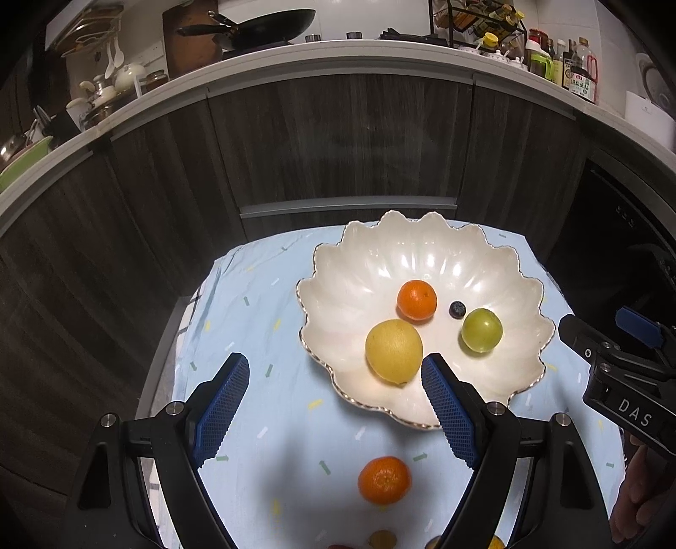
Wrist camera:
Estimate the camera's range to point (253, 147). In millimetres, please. About 509 millimetres
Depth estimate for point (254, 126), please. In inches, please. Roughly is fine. About 19 inches
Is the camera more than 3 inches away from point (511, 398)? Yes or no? Yes
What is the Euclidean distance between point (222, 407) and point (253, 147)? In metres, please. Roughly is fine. About 0.58 metres
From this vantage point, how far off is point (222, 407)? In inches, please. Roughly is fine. About 3 inches
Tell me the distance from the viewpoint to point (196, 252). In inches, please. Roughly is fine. About 29 inches
